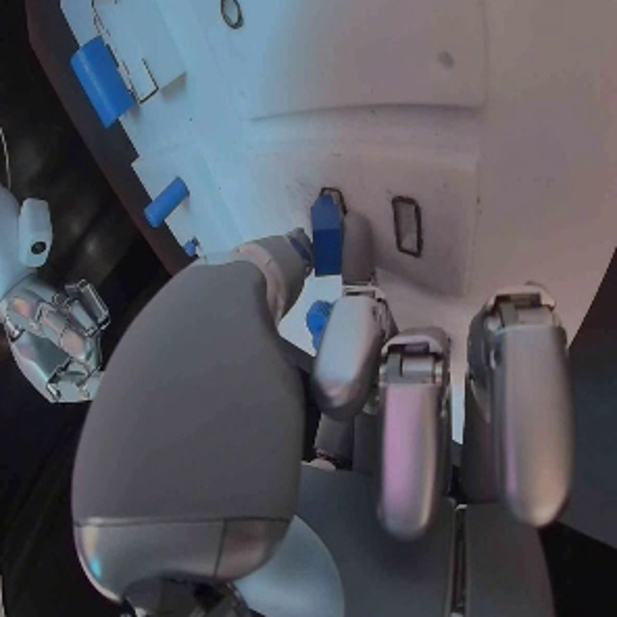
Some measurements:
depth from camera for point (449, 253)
4.2 inches
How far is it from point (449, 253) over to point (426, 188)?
1.0 inches
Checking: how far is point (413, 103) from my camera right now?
3.0 inches
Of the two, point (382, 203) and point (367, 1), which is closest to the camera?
point (367, 1)
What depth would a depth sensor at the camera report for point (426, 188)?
3.8 inches
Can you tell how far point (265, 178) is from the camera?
6.1 inches
